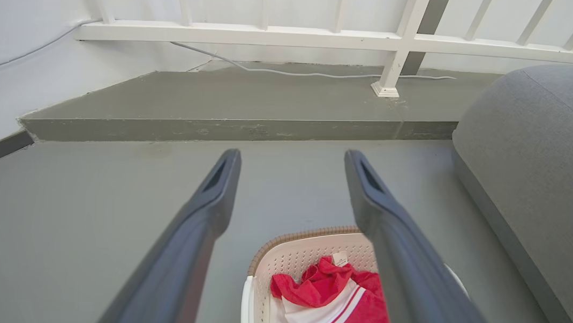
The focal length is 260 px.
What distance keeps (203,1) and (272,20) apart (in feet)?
0.767

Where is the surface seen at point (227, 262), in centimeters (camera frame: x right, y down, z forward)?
(-11.6, 19.7, 52.1)

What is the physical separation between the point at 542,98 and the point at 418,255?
0.591 metres

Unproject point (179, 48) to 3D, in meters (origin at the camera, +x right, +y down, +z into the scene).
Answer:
(-0.344, -0.365, 0.802)

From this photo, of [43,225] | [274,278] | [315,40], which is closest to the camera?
[274,278]

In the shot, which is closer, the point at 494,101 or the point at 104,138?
the point at 494,101

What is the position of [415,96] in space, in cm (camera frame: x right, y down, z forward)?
(42.5, -21.4, 84.5)

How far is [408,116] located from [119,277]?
2.657 ft

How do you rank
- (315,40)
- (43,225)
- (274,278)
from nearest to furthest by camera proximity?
(274,278) → (43,225) → (315,40)

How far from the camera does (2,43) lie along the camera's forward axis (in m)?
0.505

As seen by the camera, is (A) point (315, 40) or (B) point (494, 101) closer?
(B) point (494, 101)

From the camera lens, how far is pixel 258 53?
0.927 m

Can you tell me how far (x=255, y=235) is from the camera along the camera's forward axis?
56.1 cm

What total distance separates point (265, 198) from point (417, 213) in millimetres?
363

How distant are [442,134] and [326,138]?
1.195ft

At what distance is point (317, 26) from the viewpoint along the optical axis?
0.903 m

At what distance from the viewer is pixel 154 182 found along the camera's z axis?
627 millimetres

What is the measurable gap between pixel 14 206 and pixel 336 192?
0.737m

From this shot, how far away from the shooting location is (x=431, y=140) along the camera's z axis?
81.2cm

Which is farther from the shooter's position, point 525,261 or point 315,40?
point 315,40

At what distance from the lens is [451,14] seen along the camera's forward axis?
0.867 metres

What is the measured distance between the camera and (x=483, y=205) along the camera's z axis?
574mm

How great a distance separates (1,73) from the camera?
1.760ft
